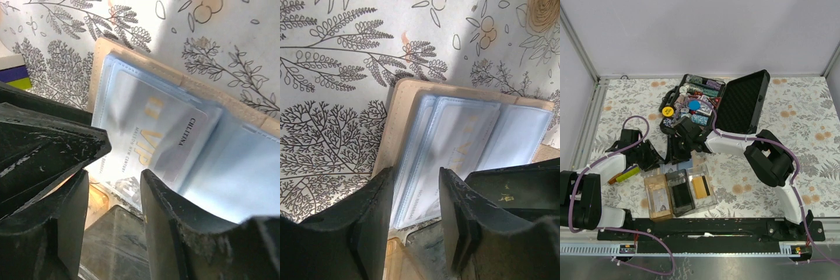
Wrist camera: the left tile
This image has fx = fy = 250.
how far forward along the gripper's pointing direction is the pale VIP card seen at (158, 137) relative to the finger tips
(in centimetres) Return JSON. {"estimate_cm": 1.5}
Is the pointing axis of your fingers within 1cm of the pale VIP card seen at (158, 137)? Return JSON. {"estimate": false}
